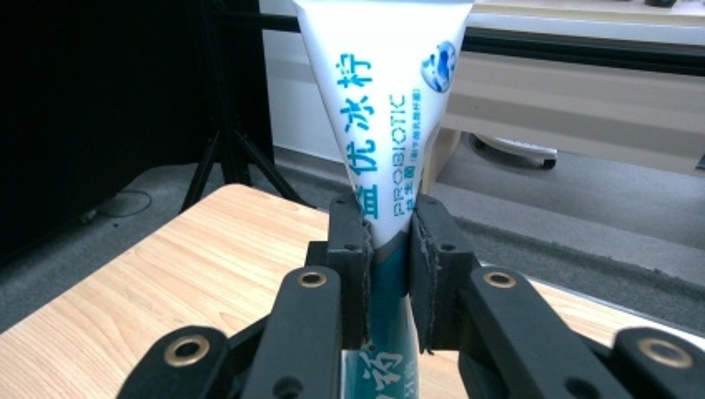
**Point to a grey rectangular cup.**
not found

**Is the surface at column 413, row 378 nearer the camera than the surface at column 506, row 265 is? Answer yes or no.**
yes

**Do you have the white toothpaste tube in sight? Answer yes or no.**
yes

